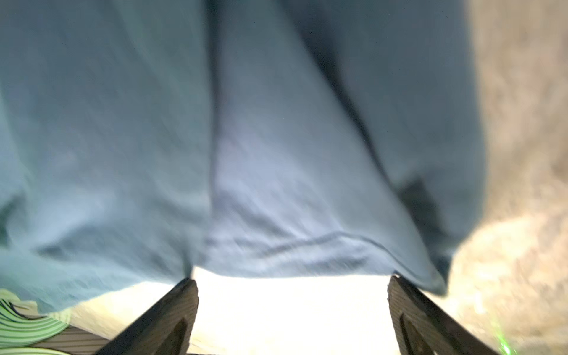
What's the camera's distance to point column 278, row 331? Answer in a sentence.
Its depth is about 8.4 inches.
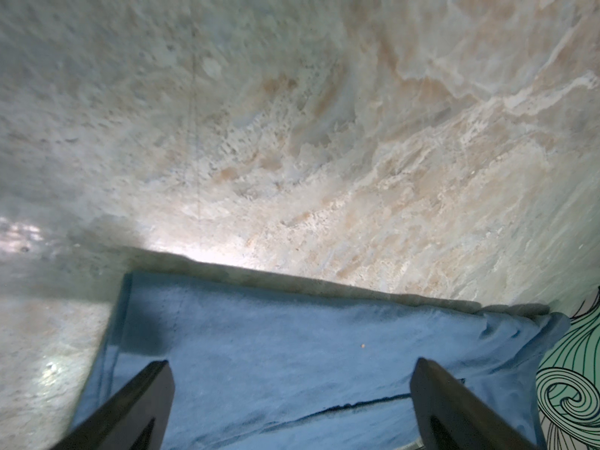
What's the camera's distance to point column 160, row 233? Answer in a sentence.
Its depth is about 3.6 inches.
